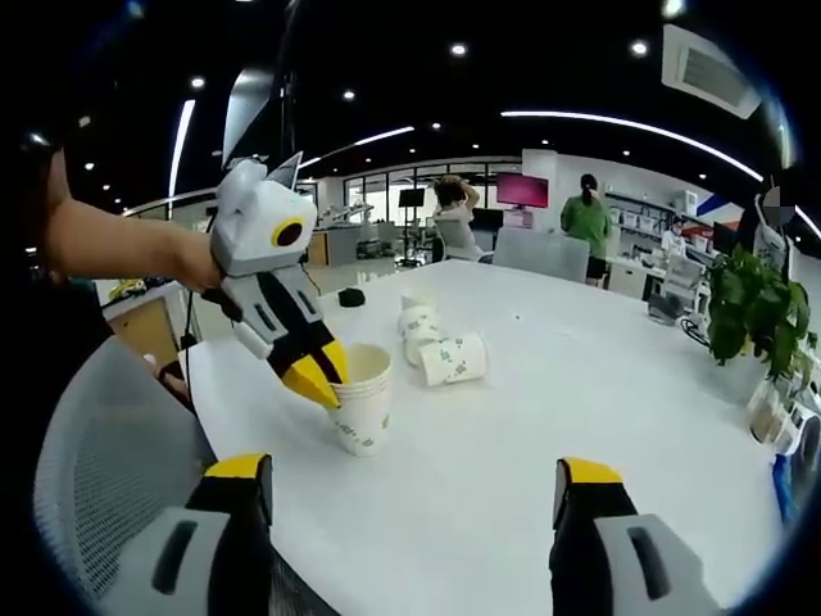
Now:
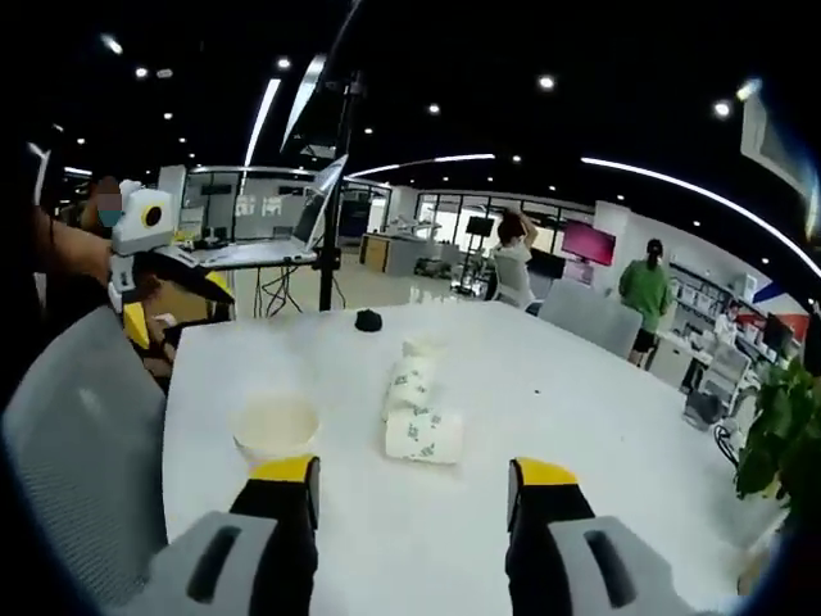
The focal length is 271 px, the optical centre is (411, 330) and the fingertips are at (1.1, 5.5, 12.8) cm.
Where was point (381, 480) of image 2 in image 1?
[428, 406]
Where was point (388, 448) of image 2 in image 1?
[428, 377]
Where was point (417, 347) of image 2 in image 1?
[415, 298]
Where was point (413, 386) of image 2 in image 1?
[427, 327]
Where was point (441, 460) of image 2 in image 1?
[472, 374]
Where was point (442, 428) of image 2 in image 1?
[466, 346]
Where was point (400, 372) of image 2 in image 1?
[409, 321]
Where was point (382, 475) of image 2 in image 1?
[427, 402]
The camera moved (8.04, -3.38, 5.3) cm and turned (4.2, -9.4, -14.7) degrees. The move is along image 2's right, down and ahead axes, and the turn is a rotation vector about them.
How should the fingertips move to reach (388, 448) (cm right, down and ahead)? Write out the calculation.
In image 1: (428, 377)
Lens distortion: small
Without the rotation = (428, 377) rotated by (-4.2, 9.4, 14.7) degrees = (458, 407)
Parallax in x = 458 - 388 = 70 px
Pixels from centre = 458 - 411 = 47 px
Depth = (focal length * move right - pixels from centre * move ahead) / parallax = (271 * 8.04 - 47 * 5.3) / 70 = (2178.84 - 249.1) / 70 = 1929.74 / 70 = 27.6 cm
Right of the camera: about -2.6 cm
Down from the camera: about 12.9 cm
From the fingertips = (right, down, depth) - fingertips = (-2.6, 12.9, 27.6) - (1.1, 5.5, 12.8) = (-3.7, 7.4, 14.8) cm
Would the fingertips close on that exact spot? no
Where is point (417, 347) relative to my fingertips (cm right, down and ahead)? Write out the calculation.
In image 1: (415, 298)
Lens distortion: small
Without the rotation = (415, 298) rotated by (-4.2, 9.4, 14.7) degrees = (465, 325)
Parallax in x = 465 - 417 = 48 px
Pixels from centre = 465 - 411 = 54 px
Depth = (focal length * move right - pixels from centre * move ahead) / parallax = (271 * 8.04 - 54 * 5.3) / 48 = (2178.84 - 286.2) / 48 = 1892.64 / 48 = 39.4 cm
Right of the camera = (x - centre x) * depth / focal length = (417 - 411) * 39.4 / 271 = 0.9 cm
Down from the camera = (y - centre y) * depth / focal length = (347 - 330) * 39.4 / 271 = 2.5 cm
From the fingertips = (right, down, depth) - fingertips = (0.9, 2.5, 39.4) - (1.1, 5.5, 12.8) = (-0.2, -3.0, 26.6) cm
Would the fingertips close on that exact spot? no
